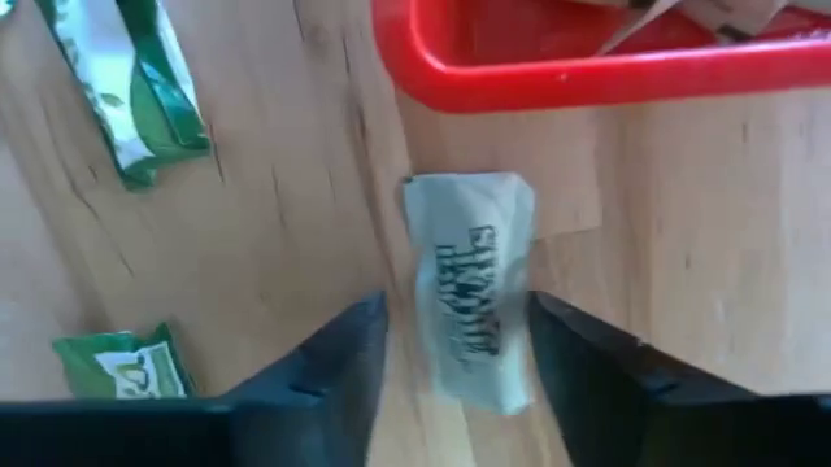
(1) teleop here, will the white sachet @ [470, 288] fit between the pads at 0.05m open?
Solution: yes
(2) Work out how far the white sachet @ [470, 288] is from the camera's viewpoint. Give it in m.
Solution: 0.105
